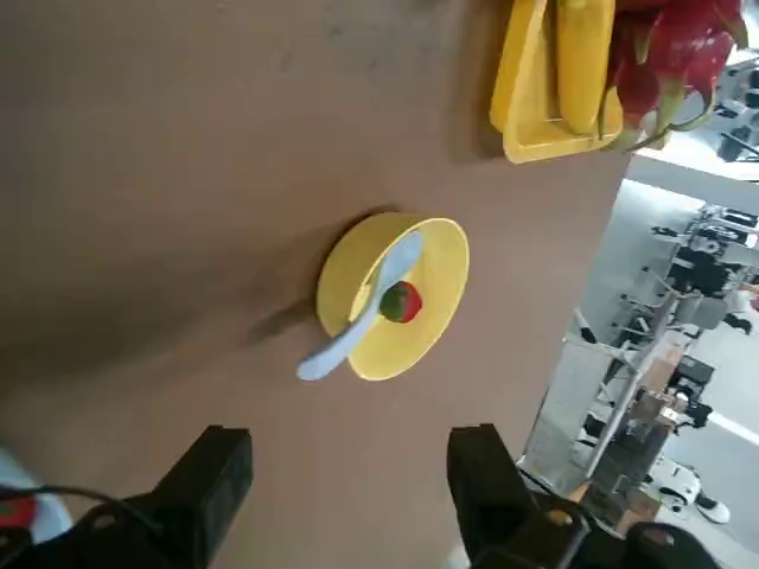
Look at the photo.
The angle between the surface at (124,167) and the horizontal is 0°.
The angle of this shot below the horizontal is 35°.
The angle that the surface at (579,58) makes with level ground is 75°.
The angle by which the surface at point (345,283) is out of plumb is 15°.
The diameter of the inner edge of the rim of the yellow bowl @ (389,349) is 112 mm.
